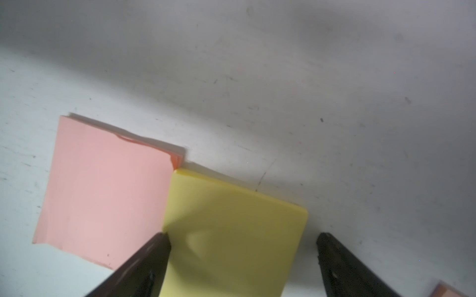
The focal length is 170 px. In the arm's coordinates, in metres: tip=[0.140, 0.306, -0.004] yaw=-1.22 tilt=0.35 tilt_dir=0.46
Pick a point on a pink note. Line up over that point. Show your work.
Pink note: at (103, 211)
Where the gripper would land: (239, 242)
Error right in the picture ≈ -0.073 m
Error up in the picture ≈ 0.019 m
Picture right, in the arm's axes = (cos(yaw), sin(yaw)) = (cos(-1.22), sin(-1.22)) = (0.344, -0.939)
Picture up, in the arm's axes = (-sin(yaw), cos(yaw)) = (0.939, 0.344)
Move = error right · picture right + error up · picture up = -0.073 · (0.344, -0.939) + 0.019 · (0.939, 0.344) = (-0.007, 0.075) m
Goal = tip + move = (0.140, 0.306) + (-0.007, 0.075) = (0.133, 0.381) m
Length of the move = √((-0.007)² + 0.075²) = 0.075 m
Already lined up (within 0.02 m)? 0.075 ≥ 0.02, so no
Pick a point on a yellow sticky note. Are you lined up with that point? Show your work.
Yellow sticky note: at (235, 230)
Where the gripper would land: (239, 242)
Error right in the picture ≈ -0.002 m
Error up in the picture ≈ 0.013 m
Picture right, in the arm's axes = (cos(yaw), sin(yaw)) = (cos(-1.22), sin(-1.22)) = (0.344, -0.939)
Picture up, in the arm's axes = (-sin(yaw), cos(yaw)) = (0.939, 0.344)
Move = error right · picture right + error up · picture up = -0.002 · (0.344, -0.939) + 0.013 · (0.939, 0.344) = (0.012, 0.006) m
Goal = tip + move = (0.140, 0.306) + (0.012, 0.006) = (0.152, 0.312) m
Length of the move = √(0.012² + 0.006²) = 0.013 m
Lined up (within 0.02 m)? 0.013 < 0.02, so yes
